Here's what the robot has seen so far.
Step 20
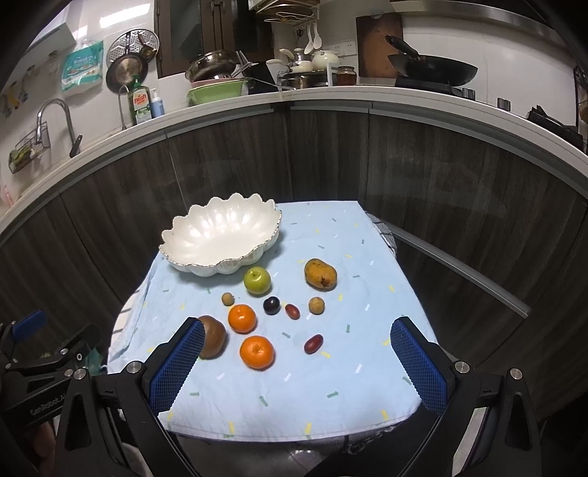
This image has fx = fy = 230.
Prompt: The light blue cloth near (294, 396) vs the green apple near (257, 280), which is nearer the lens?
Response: the light blue cloth

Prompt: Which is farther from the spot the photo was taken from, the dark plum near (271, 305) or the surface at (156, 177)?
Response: the surface at (156, 177)

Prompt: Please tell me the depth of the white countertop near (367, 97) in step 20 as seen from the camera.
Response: about 17.5 inches

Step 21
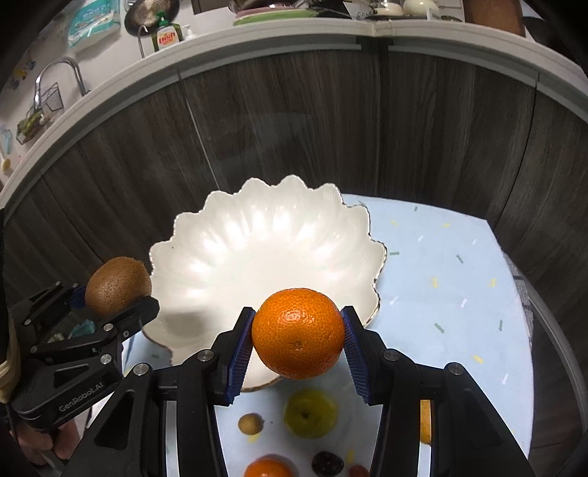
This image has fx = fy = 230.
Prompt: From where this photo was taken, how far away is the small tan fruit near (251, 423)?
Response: about 6.5 inches

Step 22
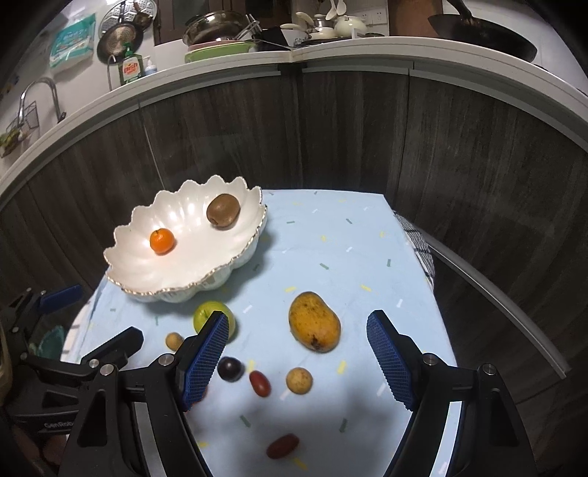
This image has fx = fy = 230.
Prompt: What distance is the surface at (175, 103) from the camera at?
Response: about 16.1 inches

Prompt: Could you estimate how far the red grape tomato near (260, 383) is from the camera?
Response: about 7.6 inches

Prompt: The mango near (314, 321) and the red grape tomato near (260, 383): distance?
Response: about 3.3 inches

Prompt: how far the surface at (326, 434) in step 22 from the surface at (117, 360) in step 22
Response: about 7.2 inches

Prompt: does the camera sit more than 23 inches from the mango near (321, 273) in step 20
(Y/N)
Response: N

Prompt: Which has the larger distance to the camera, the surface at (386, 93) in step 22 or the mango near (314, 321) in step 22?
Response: the surface at (386, 93) in step 22

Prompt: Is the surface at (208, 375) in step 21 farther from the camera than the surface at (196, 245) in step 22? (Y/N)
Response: N

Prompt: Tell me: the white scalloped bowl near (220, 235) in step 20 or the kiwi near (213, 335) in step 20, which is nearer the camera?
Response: the kiwi

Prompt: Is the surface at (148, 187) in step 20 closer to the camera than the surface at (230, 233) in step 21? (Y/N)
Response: N

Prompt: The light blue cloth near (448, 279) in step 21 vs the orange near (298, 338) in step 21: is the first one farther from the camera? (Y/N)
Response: Y

